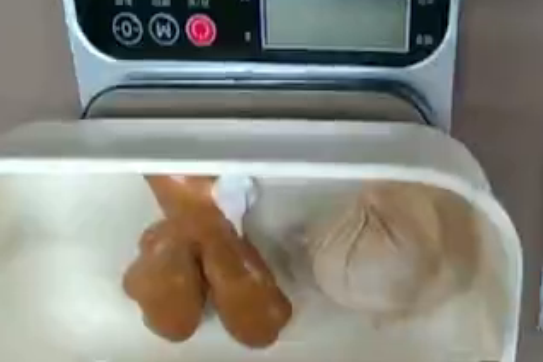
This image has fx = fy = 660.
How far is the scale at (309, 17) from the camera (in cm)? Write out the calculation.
Actual size ≈ 14.7 cm
Opposite edges: (65, 13), (456, 28)
Apparent size = √((456 − 65)² + (28 − 13)²) = 391 px
Distance from the camera = focal length × actual size ÷ apparent size = 660 × 14.7 ÷ 391 = 24.8 cm
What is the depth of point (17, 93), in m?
0.284
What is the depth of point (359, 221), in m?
0.240
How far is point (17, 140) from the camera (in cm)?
21.6
